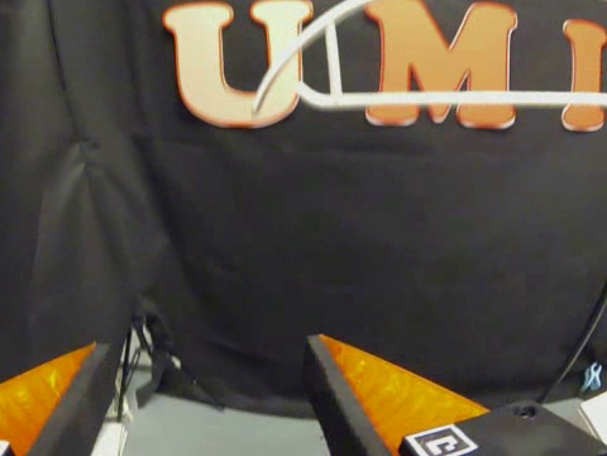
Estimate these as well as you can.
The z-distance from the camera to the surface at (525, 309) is 96.9 centimetres.
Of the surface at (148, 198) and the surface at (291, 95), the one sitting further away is the surface at (148, 198).
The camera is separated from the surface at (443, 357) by 111.2 centimetres.
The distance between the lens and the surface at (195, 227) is 101.9 centimetres.
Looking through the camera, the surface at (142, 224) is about 99.8 centimetres away.
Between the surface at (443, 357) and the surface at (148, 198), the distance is 98.9 centimetres.
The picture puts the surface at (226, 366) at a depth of 127.5 centimetres.
